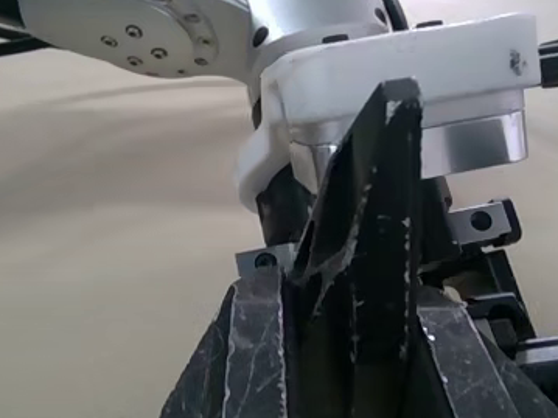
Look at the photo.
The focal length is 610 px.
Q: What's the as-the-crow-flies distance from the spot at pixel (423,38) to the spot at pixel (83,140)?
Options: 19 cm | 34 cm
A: 19 cm
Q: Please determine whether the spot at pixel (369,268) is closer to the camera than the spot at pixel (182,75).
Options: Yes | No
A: Yes
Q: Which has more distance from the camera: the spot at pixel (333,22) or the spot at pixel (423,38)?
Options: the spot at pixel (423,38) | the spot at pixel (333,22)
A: the spot at pixel (333,22)
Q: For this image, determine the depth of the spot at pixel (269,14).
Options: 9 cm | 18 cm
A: 18 cm
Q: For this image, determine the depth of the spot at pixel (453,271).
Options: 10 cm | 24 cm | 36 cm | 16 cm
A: 16 cm
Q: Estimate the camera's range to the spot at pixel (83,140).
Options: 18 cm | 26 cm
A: 26 cm
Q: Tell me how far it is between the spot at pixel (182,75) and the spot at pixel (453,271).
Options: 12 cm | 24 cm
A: 12 cm
